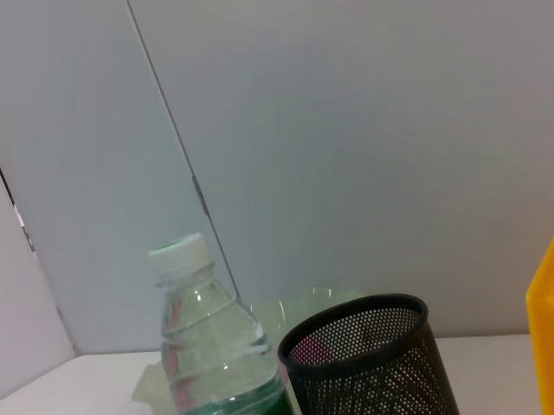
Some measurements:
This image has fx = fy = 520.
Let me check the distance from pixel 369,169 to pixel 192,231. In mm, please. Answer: 245
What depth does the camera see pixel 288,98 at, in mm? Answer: 484
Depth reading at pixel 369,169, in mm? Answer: 461
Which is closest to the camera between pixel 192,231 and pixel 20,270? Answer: pixel 192,231
